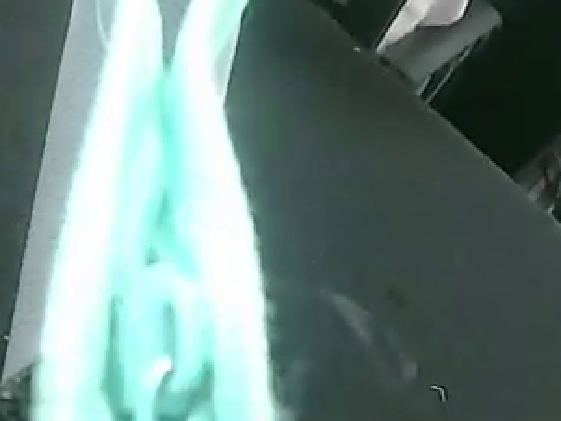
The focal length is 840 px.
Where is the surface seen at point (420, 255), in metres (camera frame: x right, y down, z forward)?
(0.060, 0.020, 0.374)

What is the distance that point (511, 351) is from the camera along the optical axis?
0.364 meters

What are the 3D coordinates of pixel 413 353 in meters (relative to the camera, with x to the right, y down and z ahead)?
(0.053, 0.057, 0.342)

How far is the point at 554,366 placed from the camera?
14.57 inches

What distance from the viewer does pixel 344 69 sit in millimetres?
426

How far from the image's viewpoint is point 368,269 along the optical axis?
35.7 centimetres

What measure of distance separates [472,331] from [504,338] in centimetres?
1.5

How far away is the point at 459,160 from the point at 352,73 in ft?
0.221

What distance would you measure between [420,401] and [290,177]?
108 millimetres

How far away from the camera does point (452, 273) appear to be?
14.82 inches

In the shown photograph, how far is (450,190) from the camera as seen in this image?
406 mm

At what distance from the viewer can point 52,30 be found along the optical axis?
358 millimetres

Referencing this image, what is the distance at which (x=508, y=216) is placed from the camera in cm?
41.3

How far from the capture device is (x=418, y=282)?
36.5 centimetres

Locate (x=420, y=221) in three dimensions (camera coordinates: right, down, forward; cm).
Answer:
(6.2, 0.5, 38.6)

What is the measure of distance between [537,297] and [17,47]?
25.1cm

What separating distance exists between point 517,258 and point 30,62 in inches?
9.16
